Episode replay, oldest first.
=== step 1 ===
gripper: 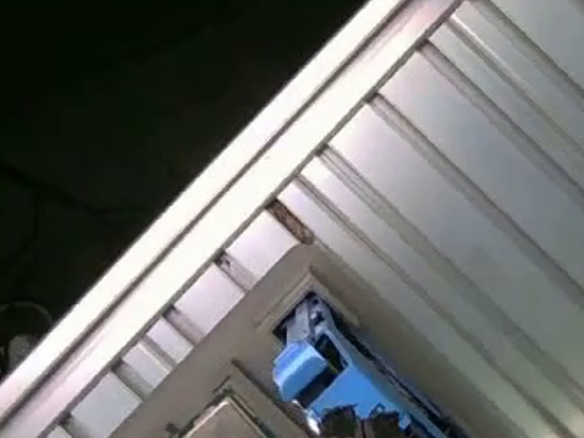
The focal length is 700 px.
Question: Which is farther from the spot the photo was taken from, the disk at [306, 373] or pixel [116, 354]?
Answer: pixel [116, 354]

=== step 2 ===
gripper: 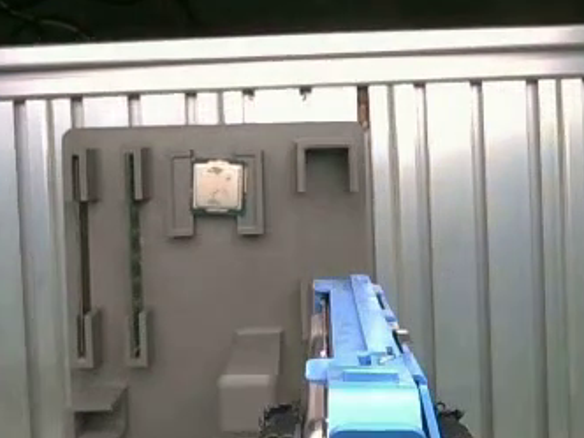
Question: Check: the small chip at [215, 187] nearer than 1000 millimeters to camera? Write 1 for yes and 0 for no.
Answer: 1

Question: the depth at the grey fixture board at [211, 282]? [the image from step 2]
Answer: 481 millimeters

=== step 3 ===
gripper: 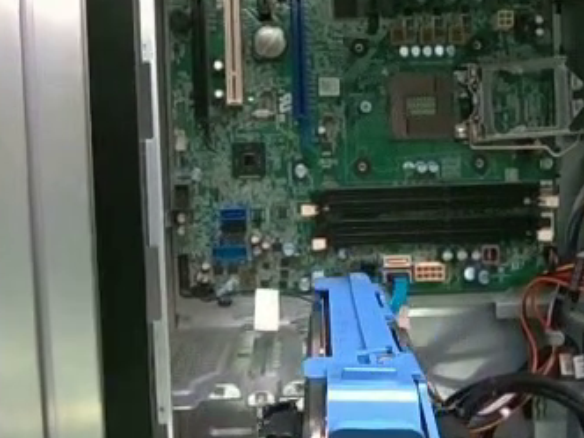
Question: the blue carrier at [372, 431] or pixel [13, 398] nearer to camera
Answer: the blue carrier at [372, 431]

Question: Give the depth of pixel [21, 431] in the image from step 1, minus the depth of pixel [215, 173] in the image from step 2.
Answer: -87 millimeters

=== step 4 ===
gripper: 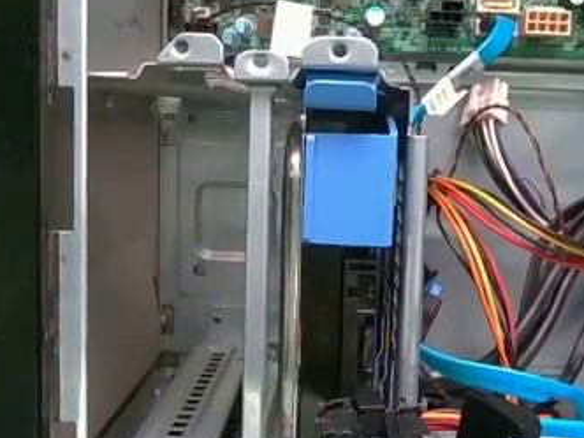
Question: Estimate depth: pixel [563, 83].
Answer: 294 millimeters

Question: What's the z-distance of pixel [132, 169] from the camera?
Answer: 274 millimeters

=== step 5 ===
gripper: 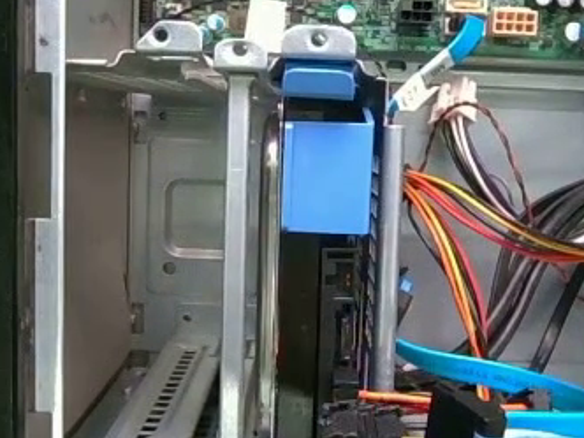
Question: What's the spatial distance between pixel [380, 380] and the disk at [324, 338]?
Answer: 19 millimeters

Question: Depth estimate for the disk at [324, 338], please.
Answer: 172 millimeters

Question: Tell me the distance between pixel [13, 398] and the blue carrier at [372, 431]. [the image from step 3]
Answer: 409 millimeters

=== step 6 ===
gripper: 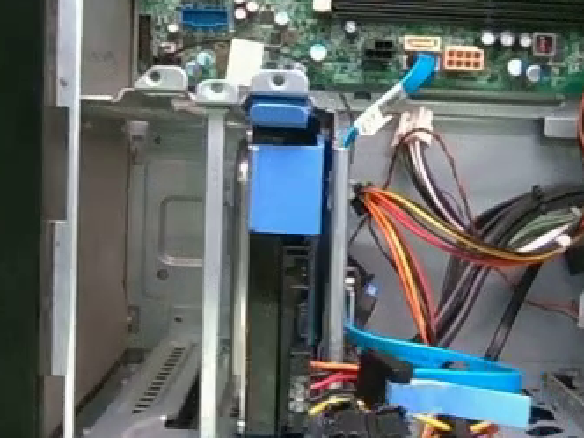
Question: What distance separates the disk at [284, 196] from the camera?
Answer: 205 millimeters

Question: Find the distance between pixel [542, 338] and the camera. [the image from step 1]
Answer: 375 millimeters

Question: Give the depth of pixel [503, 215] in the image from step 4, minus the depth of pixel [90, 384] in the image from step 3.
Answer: -217 millimeters

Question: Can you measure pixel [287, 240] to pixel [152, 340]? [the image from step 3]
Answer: 159 millimeters

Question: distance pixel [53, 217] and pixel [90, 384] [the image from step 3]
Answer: 113 millimeters

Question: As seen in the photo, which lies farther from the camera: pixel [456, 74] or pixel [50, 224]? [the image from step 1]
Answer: pixel [50, 224]

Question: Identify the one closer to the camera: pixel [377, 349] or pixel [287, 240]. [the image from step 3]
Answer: pixel [377, 349]

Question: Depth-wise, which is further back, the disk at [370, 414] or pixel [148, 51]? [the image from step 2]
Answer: pixel [148, 51]

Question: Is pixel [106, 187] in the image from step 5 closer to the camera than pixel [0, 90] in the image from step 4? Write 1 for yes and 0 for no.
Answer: 0

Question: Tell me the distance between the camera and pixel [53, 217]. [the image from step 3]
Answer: 458 millimeters

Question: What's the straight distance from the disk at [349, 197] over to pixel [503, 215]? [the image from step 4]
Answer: 111 millimeters

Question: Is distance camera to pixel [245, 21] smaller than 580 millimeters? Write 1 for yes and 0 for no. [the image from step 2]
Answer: 0

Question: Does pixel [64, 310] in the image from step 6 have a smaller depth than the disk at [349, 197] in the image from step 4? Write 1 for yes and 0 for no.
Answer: 0

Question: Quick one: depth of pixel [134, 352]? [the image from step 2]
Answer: 467 millimeters

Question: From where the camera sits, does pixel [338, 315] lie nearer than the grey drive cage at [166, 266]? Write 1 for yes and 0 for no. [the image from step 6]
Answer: 1

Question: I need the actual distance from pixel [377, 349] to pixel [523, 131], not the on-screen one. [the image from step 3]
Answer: 293 millimeters

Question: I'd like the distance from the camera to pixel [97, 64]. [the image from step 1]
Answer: 1185 millimeters

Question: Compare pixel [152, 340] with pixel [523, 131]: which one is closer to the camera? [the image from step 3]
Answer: pixel [152, 340]

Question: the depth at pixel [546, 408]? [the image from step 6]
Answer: 325 millimeters

